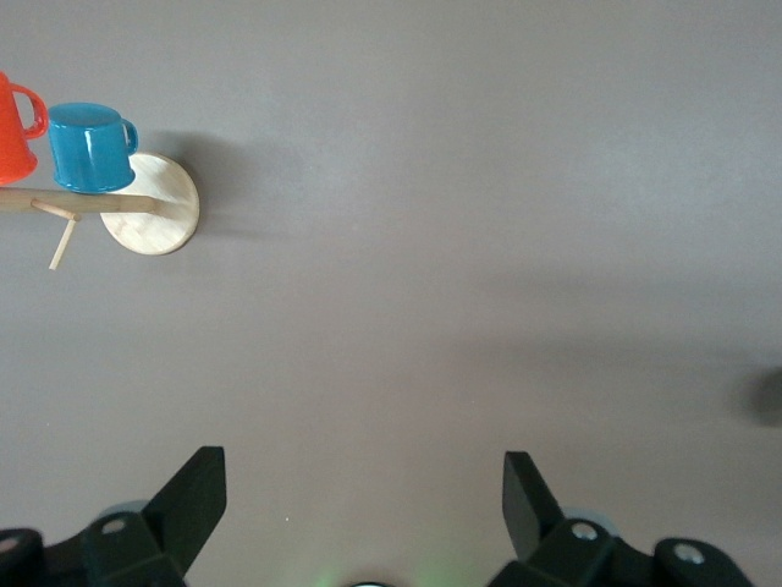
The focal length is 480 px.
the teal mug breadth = 92 millimeters
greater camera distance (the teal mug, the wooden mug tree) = the wooden mug tree
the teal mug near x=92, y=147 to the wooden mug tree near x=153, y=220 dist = 162 millimeters
